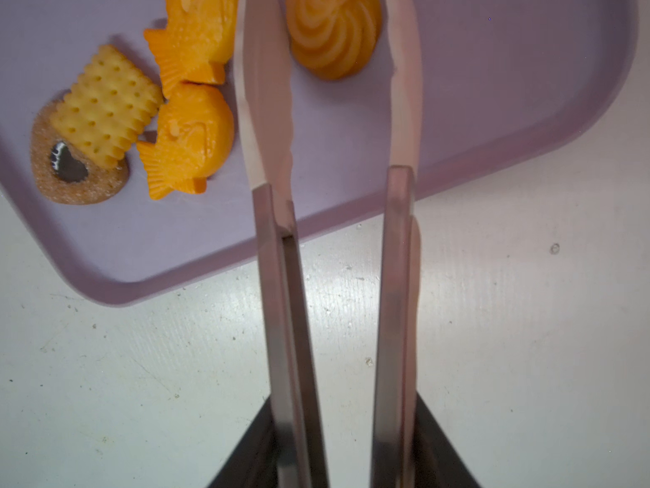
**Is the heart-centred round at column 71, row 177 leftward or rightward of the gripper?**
Horizontally, the heart-centred round at column 71, row 177 is offset from the gripper to the left.

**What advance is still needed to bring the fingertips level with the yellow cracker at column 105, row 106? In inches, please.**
The forward offset of the yellow cracker at column 105, row 106 from the gripper's fingertips along the tool axis is 3.7 in.

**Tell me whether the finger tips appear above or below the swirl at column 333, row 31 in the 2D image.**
The finger tips appear below the swirl at column 333, row 31 in the 2D image.

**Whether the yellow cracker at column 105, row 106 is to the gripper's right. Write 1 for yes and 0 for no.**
0

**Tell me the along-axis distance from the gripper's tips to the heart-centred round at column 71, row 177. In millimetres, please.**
Projected onto the approach axis, the distance from the fingertips to the heart-centred round at column 71, row 177 comes to 95 mm.

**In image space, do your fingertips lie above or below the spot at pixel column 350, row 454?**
In the 2D image, the fingertips are above the spot at pixel column 350, row 454.

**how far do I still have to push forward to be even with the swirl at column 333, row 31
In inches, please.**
The along-axis distance from the fingertips to the swirl at column 333, row 31 works out to 3.2 in.

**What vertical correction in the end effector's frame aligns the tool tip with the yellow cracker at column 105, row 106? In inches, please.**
For the arm to point straight at the yellow cracker at column 105, row 106, its up/down shift in gripper coordinates is 3.2 in up.

